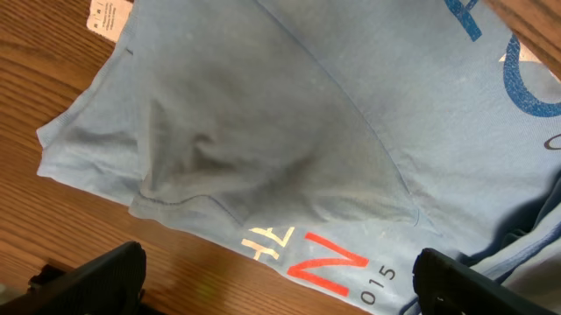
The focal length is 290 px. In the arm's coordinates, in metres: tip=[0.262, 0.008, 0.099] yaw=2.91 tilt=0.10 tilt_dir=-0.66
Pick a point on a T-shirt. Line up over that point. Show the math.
T-shirt: pixel (345, 122)
Where the gripper would land: (295, 149)
Offset right in the image ≈ 0.032 m
Offset up in the image ≈ 0.019 m
Image right, in the arm's axes = (cos(yaw), sin(yaw)) = (cos(2.91), sin(2.91)) = (-0.973, 0.230)
Image up, in the arm's axes = (-sin(yaw), cos(yaw)) = (-0.230, -0.973)
Move = offset right · image right + offset up · image up = 0.032 · (-0.973, 0.230) + 0.019 · (-0.230, -0.973) = (-0.036, -0.011) m
Goal = tip + move = (0.262, 0.008) + (-0.036, -0.011) = (0.226, -0.003) m
Length of the move = √((-0.036)² + (-0.011)²) = 0.038 m
Lined up before the move (within 0.02 m)? 0.038 ≥ 0.02, so no
